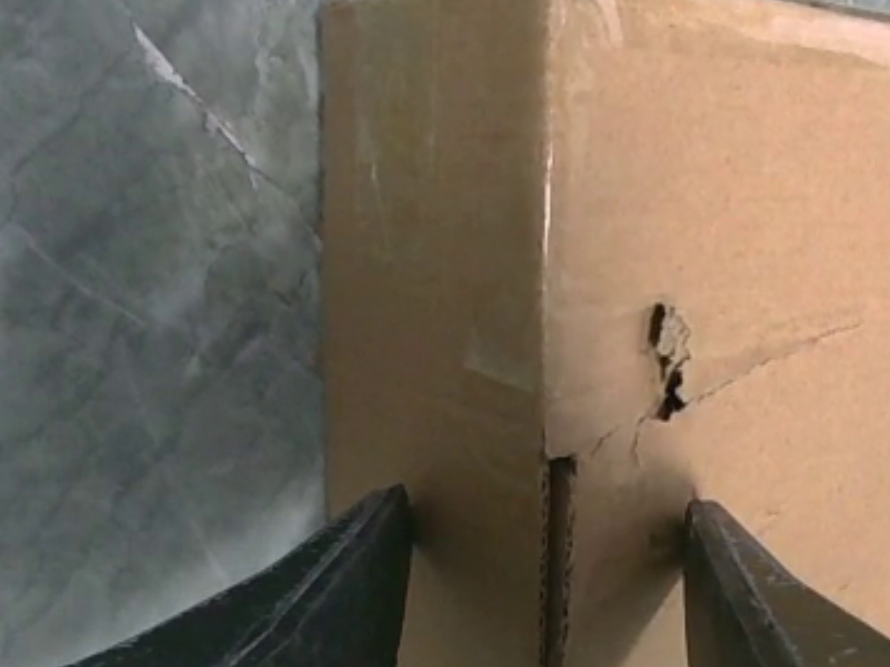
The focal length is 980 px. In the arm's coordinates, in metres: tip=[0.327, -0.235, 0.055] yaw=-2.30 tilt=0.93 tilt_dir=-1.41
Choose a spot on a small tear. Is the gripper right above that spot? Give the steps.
Small tear: pixel (666, 353)
Spot straight below the gripper: (543, 519)
Offset right in the picture: about 0.008 m
Offset up in the picture: about 0.027 m
Picture right, in the arm's axes = (cos(yaw), sin(yaw)) = (cos(-2.30), sin(-2.30)) = (-0.666, -0.746)
Picture up, in the arm's axes = (-sin(yaw), cos(yaw)) = (0.746, -0.666)
Move = offset right * picture right + offset up * picture up = 0.008 * (-0.666, -0.746) + 0.027 * (0.746, -0.666) = (0.015, -0.024) m
Target = tip + move = (0.327, -0.235) + (0.015, -0.024) = (0.342, -0.259) m
Length of the move = sqrt(0.015^2 + (-0.024)^2) = 0.028 m
Lined up (within 0.02 m)? 0.028 >= 0.02, so no
